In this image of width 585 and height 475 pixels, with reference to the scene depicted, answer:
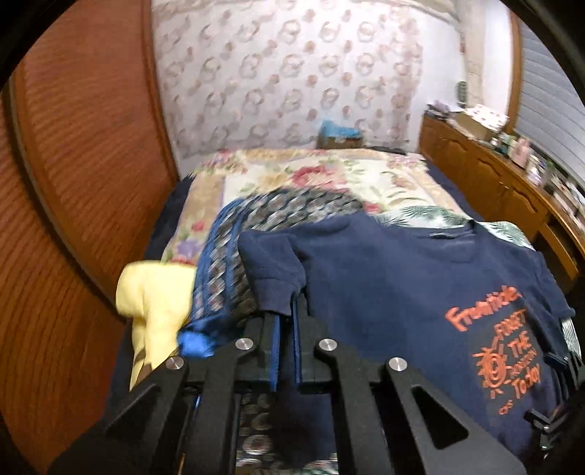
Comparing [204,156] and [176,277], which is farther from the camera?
[204,156]

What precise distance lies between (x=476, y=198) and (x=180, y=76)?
2.383m

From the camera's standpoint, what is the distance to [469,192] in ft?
4.050

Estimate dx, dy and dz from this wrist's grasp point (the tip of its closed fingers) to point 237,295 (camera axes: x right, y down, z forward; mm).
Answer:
(-41, 5, 45)

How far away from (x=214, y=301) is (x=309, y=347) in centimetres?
12.2

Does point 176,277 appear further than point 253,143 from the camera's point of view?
No

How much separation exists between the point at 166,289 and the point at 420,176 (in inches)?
50.01

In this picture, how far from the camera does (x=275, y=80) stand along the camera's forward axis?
4.514 ft

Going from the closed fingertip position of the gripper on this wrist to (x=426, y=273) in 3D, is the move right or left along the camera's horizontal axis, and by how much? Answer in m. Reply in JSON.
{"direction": "right", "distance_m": 0.180}

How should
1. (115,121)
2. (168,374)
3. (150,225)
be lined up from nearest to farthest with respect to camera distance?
(168,374)
(115,121)
(150,225)

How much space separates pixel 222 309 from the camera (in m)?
0.169

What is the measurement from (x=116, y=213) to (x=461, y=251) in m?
0.845

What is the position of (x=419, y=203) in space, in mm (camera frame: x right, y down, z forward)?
(581, -186, 863)

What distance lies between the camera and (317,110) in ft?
5.165

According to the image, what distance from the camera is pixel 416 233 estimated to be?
32.4 centimetres

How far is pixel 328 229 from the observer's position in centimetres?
19.5

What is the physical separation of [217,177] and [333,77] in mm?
1289

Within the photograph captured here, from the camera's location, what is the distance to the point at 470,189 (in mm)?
1224

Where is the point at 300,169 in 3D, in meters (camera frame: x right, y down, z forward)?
(0.061, -0.369, 1.048)

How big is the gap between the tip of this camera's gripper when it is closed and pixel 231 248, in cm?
9.7

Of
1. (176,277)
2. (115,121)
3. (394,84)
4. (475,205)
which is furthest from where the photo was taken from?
(394,84)

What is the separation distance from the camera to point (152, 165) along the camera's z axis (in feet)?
2.423

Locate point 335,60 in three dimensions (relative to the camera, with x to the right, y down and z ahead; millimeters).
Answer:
(365, -1429, 1274)

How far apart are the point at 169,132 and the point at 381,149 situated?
1813 mm

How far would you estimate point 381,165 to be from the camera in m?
1.105

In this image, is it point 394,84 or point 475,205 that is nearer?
point 475,205

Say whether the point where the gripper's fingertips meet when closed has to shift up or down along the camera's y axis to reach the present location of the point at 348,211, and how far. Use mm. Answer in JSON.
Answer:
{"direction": "up", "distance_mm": 74}
